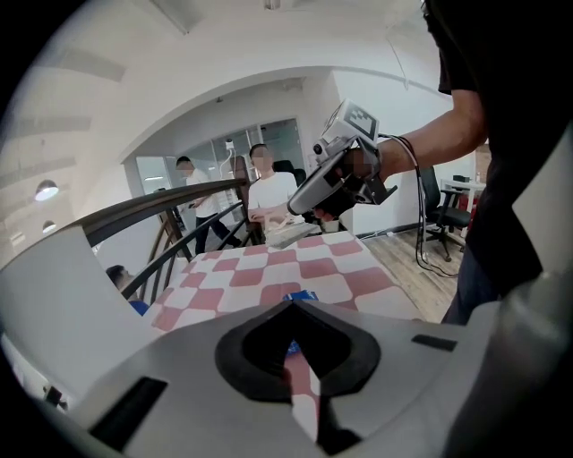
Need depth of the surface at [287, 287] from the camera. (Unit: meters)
0.27 metres
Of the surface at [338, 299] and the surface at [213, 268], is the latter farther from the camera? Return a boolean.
True
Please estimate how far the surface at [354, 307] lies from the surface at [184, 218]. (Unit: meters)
4.57 metres
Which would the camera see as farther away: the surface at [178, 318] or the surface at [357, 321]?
The surface at [178, 318]
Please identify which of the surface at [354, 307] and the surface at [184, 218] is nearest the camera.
The surface at [354, 307]
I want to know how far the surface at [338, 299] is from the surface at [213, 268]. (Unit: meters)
0.36 metres
